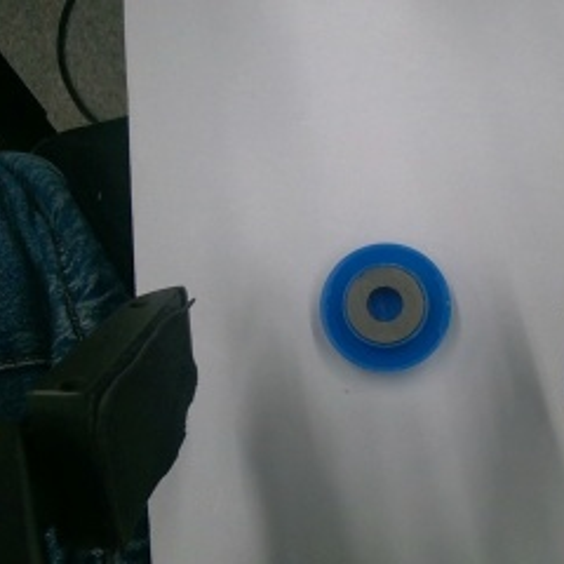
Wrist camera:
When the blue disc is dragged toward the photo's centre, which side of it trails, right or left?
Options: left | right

right

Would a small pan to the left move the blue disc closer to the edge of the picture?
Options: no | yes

yes

